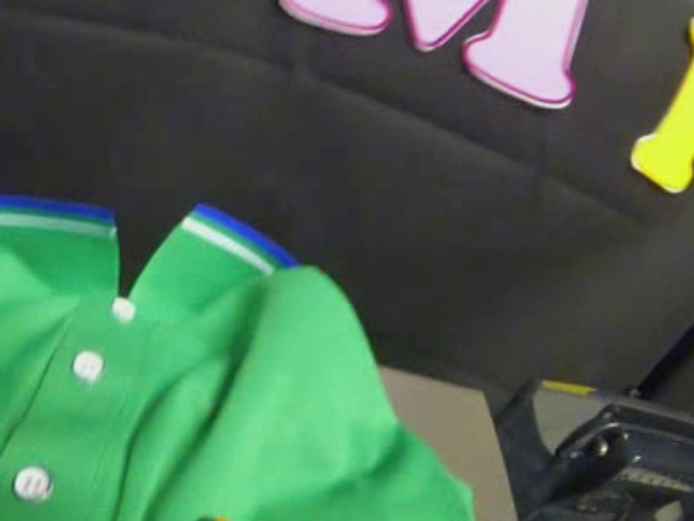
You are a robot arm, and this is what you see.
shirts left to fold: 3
(1) Is the black cloth wall at (170, 111) farther from the camera than pixel (498, 463)?
Solution: yes
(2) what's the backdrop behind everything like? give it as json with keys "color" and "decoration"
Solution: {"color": "black", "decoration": "big colorful letters"}
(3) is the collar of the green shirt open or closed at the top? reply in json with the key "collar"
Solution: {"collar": "open"}
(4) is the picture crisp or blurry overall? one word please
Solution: blurry
(5) Give the depth of pixel (493, 68) relative to the camera. [mm] Tell me briefly.
Solution: Close to 661 mm.
(6) Length of the straight line joining the black cloth wall at (170, 111) and pixel (493, 68) in mm? Answer in a sentence.
Solution: It's about 403 mm.
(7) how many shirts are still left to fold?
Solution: there are 3 shirts left to fold.
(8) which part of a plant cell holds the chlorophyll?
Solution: the chloroplasts
